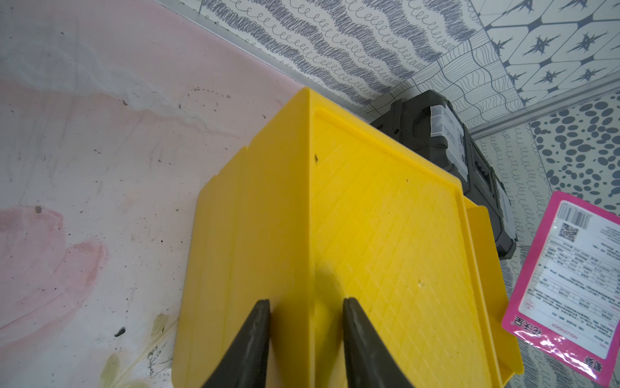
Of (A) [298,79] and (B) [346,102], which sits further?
(B) [346,102]

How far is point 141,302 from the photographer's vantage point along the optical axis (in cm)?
21.7

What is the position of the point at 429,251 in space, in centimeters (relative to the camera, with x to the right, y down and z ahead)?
(8.1, 3.8, 14.3)

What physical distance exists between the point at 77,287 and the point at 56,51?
8.89 inches

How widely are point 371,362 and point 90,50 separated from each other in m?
0.371

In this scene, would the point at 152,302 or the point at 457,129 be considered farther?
the point at 457,129

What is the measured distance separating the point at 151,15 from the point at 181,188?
0.758 ft

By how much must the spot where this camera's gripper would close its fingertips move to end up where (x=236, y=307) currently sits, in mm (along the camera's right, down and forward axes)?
(-37, 7, 18)

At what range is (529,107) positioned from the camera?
55.9 cm

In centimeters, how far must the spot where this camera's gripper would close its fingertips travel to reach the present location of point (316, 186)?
5.2

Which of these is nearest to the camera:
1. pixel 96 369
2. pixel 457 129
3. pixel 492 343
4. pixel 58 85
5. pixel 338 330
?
pixel 338 330

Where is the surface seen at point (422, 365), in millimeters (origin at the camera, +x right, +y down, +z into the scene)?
(61, 86, 113)

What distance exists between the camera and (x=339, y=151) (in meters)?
0.119

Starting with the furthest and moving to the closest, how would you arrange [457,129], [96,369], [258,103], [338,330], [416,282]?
[457,129] > [258,103] > [96,369] > [416,282] > [338,330]

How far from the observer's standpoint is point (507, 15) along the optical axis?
347 mm

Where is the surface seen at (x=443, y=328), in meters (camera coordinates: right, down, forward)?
(0.081, 0.077, 0.128)

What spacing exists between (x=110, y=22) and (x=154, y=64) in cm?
5.9

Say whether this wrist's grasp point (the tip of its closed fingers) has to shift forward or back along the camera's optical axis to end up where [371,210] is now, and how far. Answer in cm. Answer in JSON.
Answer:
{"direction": "forward", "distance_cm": 2.8}

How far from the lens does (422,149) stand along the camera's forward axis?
367mm

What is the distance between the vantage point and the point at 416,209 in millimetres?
148

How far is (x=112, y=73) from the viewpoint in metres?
0.250

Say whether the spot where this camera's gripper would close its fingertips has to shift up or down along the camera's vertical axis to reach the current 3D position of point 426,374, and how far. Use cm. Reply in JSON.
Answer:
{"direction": "down", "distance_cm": 4.2}

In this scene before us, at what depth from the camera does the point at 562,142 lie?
553 mm

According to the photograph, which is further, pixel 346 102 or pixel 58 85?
pixel 346 102

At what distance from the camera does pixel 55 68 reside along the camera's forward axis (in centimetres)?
22.2

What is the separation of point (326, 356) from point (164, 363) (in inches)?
9.14

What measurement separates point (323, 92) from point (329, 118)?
39.5cm
